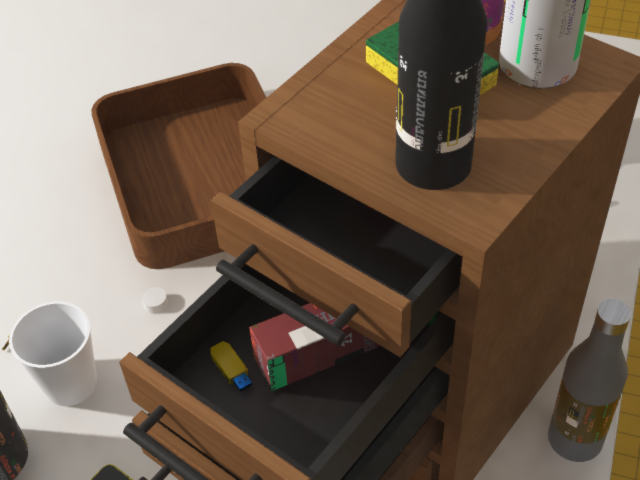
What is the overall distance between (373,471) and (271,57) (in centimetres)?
84.5

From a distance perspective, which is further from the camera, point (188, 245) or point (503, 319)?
point (188, 245)

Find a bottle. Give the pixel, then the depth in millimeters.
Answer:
(591, 386), 978 millimeters

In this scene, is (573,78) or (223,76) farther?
(223,76)

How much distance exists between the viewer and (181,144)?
142.4 centimetres

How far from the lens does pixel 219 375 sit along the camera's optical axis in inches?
33.86

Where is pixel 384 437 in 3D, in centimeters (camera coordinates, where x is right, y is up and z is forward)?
(5.5, -16.7, 85.3)

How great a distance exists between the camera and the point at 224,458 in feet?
2.59

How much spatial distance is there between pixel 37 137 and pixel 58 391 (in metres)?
0.47

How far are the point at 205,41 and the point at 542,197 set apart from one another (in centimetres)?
90.9

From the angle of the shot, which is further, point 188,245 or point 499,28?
point 188,245

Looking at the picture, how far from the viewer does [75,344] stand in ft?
3.83

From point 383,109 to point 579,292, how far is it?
0.37 metres

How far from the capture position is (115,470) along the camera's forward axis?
1089 mm

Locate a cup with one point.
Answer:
(55, 343)

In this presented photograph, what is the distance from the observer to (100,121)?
4.621 ft

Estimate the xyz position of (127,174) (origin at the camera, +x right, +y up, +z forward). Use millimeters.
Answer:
(-266, 90, 1389)

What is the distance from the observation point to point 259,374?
33.83 inches

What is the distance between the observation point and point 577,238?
3.116 ft
